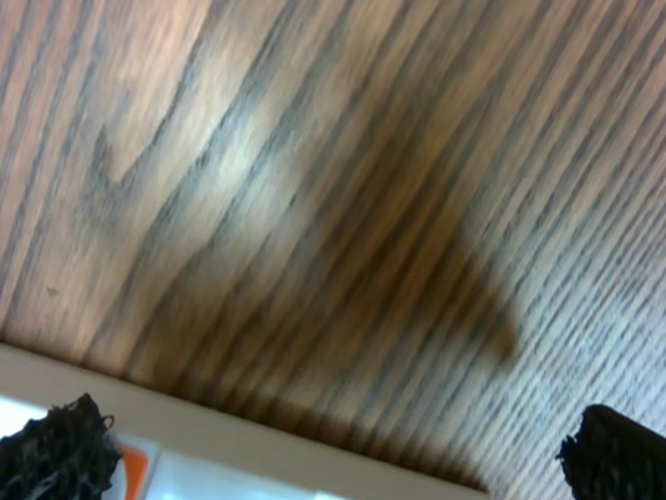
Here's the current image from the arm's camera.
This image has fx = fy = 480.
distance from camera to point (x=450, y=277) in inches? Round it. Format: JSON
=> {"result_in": 4}
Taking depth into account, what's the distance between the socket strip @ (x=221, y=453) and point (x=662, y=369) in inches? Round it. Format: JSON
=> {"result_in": 4}
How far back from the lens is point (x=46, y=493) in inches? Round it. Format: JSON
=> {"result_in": 3}
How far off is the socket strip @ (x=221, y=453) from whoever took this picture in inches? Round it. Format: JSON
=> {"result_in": 4}
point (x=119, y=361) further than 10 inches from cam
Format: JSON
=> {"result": false}
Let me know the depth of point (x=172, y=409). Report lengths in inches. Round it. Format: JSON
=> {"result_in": 4}
